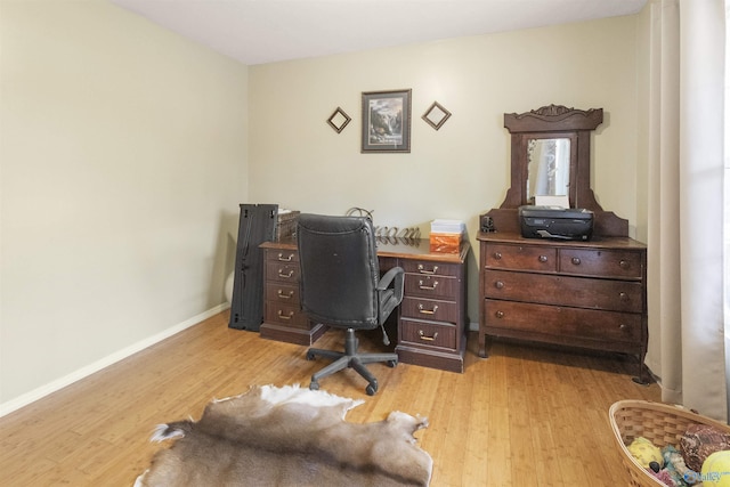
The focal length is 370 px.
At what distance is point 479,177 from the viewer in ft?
10.2

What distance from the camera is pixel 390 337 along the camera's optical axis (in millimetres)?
3168

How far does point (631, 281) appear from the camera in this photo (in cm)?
234

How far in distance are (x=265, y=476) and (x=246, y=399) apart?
622mm

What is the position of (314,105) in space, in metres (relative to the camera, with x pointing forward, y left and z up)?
(3.59, 0.49, 1.34)

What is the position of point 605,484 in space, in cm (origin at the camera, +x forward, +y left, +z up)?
(153, -99, -99)

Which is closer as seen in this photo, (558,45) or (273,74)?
(558,45)

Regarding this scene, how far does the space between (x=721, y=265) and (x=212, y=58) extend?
387 centimetres

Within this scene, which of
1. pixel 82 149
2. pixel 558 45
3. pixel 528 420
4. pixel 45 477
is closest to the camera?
pixel 45 477

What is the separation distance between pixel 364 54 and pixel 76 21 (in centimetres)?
210

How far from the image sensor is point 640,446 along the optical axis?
1.49m

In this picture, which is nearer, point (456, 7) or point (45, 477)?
point (45, 477)

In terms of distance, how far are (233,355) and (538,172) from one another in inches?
108

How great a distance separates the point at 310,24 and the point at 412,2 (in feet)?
2.67

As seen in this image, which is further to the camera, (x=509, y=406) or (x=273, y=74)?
(x=273, y=74)

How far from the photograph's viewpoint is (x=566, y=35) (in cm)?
284

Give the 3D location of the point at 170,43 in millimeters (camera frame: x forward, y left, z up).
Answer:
(2957, 1552, 1592)

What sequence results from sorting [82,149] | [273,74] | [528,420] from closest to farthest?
[528,420] → [82,149] → [273,74]

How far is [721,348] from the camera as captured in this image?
5.41 feet

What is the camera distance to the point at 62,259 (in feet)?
7.51

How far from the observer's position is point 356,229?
2.06 m

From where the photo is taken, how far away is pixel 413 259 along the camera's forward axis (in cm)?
257

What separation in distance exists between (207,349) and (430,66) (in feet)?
9.62
